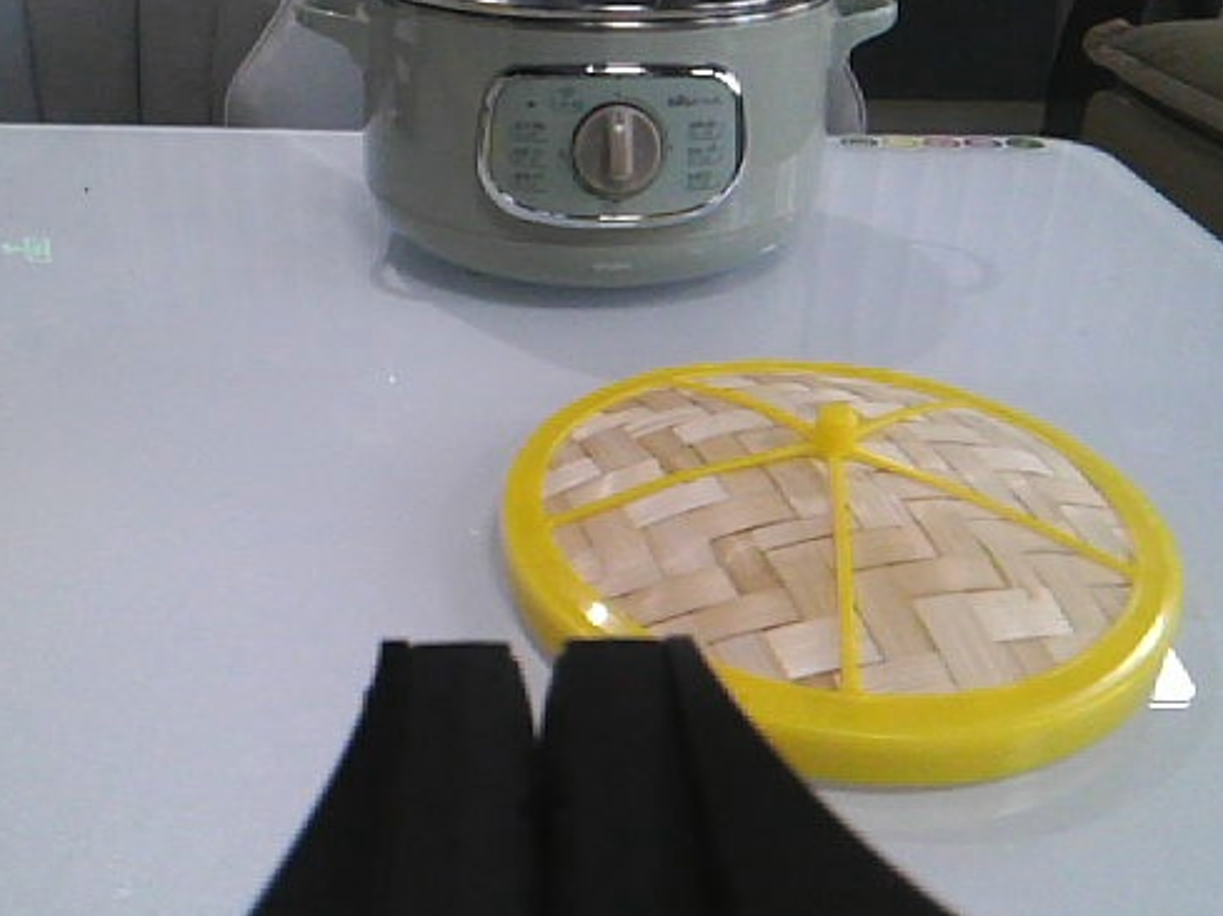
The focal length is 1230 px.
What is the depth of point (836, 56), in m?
0.626
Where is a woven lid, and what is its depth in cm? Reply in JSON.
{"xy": [719, 504], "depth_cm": 39.3}
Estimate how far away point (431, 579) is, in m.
0.413
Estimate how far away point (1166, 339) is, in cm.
58.2
